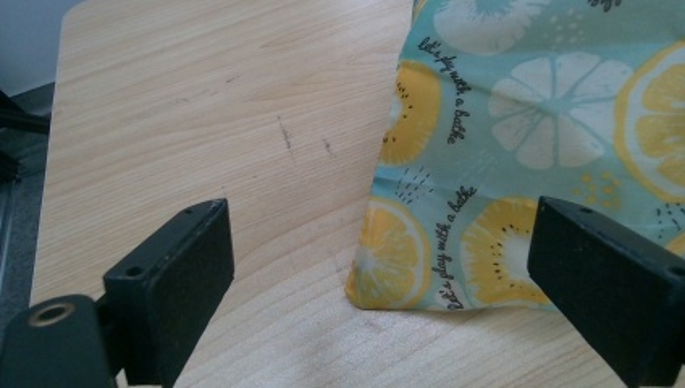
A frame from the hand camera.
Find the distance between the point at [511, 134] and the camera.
12.5 centimeters
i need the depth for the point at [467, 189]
13.4 centimeters
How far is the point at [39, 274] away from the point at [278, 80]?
17.5 centimeters
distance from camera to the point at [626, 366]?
6.8 centimeters
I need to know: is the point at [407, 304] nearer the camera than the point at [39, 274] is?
yes
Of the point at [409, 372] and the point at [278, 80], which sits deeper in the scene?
the point at [278, 80]
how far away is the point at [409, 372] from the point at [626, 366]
8.0 centimeters
